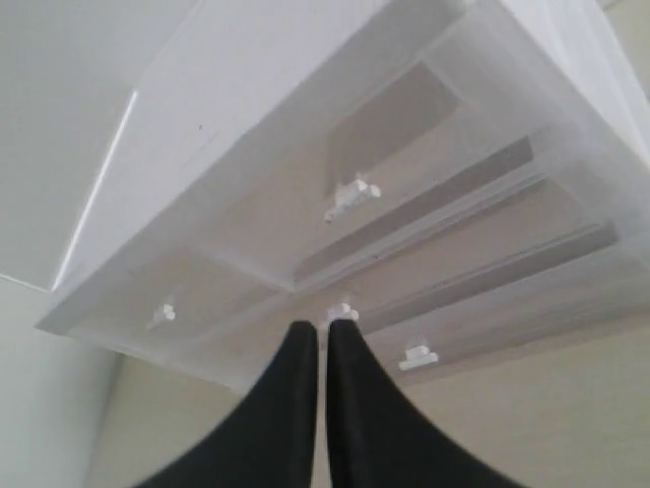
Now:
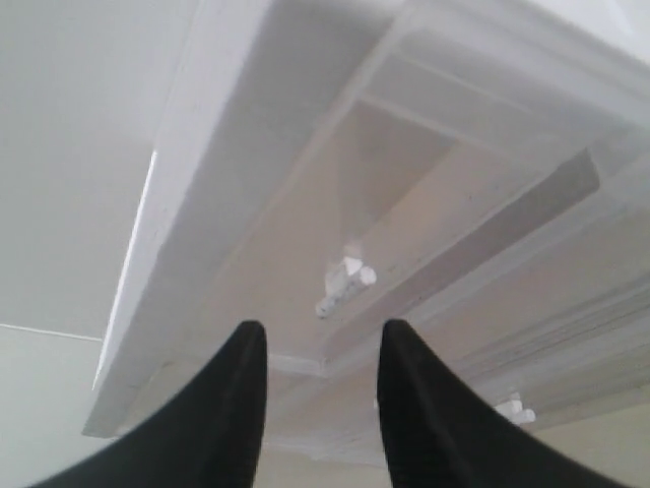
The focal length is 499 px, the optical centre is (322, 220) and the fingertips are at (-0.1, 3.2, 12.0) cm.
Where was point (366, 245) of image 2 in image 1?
[372, 176]
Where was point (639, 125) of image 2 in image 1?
[563, 122]
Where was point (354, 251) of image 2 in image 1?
[363, 177]
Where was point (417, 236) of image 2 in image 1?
[413, 173]
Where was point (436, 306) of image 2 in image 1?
[408, 232]
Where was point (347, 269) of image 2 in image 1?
[358, 186]
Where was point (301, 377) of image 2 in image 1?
[276, 288]
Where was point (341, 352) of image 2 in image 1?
[310, 273]
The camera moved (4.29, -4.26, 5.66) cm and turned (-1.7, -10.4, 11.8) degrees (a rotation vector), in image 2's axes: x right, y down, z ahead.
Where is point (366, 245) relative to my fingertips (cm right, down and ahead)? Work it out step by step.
In image 1: (372, 176)
Lens distortion: small
Without the rotation = (372, 176) rotated by (1.7, 10.4, -11.8) degrees = (454, 140)
Shift in y = 140 − 245 = -105 px
Pixels from centre = 140 − 220 = -80 px
Depth = (focal length × move down − pixels from centre × move ahead) / shift = (499 × (-4.26) − (-80) × 5.66) / (-105) = (-2125.74 − (-452.8)) / (-105) = -1672.94 / (-105) = 15.9 cm
Right of the camera = (x − centre x) × depth / focal length = (366 − 322) × 15.9 / 499 = 1.4 cm
Down from the camera = (y − centre y) × depth / focal length = (245 − 220) × 15.9 / 499 = 0.8 cm
Offset = (right, down, depth) − fingertips = (1.4, 0.8, 15.9) − (-0.1, 3.2, 12.0) = (1.5, -2.4, 3.9) cm
Is that point where the fingertips would close? no
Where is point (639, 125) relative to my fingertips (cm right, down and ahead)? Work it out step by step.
In image 1: (563, 122)
Lens distortion: small
Without the rotation = (563, 122) rotated by (1.7, 10.4, -11.8) degrees = (658, 32)
Shift in y = 32 − 125 = -93 px
Pixels from centre = 32 − 220 = -188 px
Depth = (focal length × move down − pixels from centre × move ahead) / shift = (499 × (-4.26) − (-188) × 5.66) / (-93) = (-2125.74 − (-1064.08)) / (-93) = -1061.66 / (-93) = 11.4 cm
Right of the camera = (x − centre x) × depth / focal length = (639 − 322) × 11.4 / 499 = 7.2 cm
Down from the camera = (y − centre y) × depth / focal length = (125 − 220) × 11.4 / 499 = -2.2 cm
Offset = (right, down, depth) − fingertips = (7.2, -2.2, 11.4) − (-0.1, 3.2, 12.0) = (7.3, -5.4, -0.6) cm
Is that point where the fingertips would close? no
